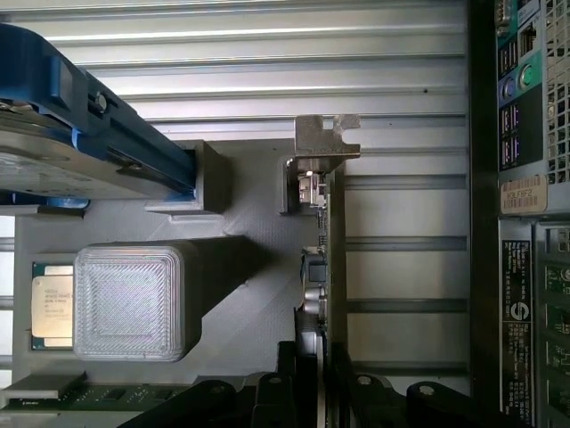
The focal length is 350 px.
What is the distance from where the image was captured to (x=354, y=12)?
0.233 metres

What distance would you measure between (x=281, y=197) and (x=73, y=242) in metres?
0.147

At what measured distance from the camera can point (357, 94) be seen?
0.756 ft

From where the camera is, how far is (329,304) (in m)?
0.136

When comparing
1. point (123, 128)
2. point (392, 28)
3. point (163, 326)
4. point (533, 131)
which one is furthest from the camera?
point (392, 28)

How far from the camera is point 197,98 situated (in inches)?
9.32

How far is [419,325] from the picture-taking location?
22.1 centimetres

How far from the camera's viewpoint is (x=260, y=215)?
0.224 m

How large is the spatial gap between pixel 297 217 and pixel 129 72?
0.153 meters

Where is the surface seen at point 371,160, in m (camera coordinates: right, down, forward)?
(0.057, -0.037, 0.228)

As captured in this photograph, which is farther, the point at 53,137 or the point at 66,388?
the point at 66,388

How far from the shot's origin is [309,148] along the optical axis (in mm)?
120

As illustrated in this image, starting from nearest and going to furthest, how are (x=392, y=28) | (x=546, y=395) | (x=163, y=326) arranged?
1. (x=163, y=326)
2. (x=546, y=395)
3. (x=392, y=28)

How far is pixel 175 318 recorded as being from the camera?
8.3 centimetres

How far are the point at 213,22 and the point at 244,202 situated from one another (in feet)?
0.416

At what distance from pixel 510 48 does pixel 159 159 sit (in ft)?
0.637

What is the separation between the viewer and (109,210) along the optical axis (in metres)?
0.229

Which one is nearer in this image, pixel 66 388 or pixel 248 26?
pixel 66 388

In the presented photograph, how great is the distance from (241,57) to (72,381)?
0.766 ft

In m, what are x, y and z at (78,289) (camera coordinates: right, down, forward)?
(-0.050, 0.017, 0.084)

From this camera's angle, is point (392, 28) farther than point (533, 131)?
Yes

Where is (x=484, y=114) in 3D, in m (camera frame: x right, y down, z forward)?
(0.118, -0.061, 0.205)

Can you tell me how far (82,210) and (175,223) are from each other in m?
0.063
